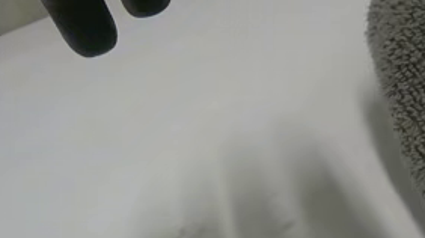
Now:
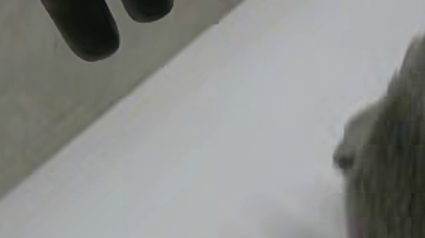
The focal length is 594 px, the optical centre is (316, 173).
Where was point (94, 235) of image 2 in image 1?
[159, 37]
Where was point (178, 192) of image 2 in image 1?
[240, 21]
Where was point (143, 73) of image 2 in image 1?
out of view
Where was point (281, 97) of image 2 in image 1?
out of view
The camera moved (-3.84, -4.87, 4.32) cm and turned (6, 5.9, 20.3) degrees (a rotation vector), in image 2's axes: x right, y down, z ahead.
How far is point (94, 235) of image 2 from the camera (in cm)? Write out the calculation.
Same point in image 1: (159, 37)
Lens distortion: small
With the camera's turn undone = (159, 37) rotated by (-6, -5.9, -20.3) degrees = (67, 171)
Disparity in y = 171 − 235 = -64 px
Pixels from centre = 171 − 173 = -2 px
Depth = (focal length × move down − pixels from centre × move ahead) / disparity = (594 × (-4.87) − (-2) × 4.32) / (-64) = (-2892.78 − (-8.64)) / (-64) = -2884.14 / (-64) = 45.1 cm
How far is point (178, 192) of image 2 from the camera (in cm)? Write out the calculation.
Same point in image 1: (240, 21)
Lens distortion: small
With the camera's turn undone = (240, 21) rotated by (-6, -5.9, -20.3) degrees = (142, 128)
Disparity in y = 128 − 192 = -64 px
Pixels from centre = 128 − 173 = -45 px
Depth = (focal length × move down − pixels from centre × move ahead) / disparity = (594 × (-4.87) − (-45) × 4.32) / (-64) = (-2892.78 − (-194.4)) / (-64) = -2698.38 / (-64) = 42.2 cm
